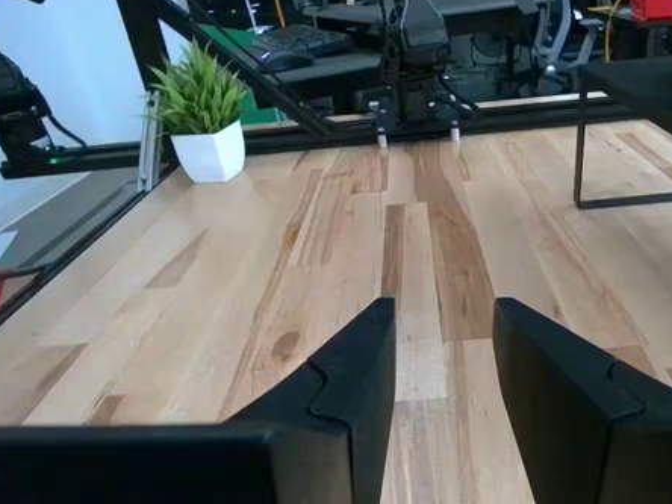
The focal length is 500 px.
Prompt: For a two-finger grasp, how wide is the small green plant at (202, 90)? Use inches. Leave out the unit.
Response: 3.9

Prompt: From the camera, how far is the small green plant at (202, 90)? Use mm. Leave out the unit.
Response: 582

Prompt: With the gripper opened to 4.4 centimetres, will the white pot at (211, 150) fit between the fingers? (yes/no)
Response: No.

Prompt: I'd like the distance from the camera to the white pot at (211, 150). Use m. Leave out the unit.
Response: 0.616

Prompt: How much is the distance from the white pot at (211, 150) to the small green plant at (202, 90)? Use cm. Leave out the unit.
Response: 7.4

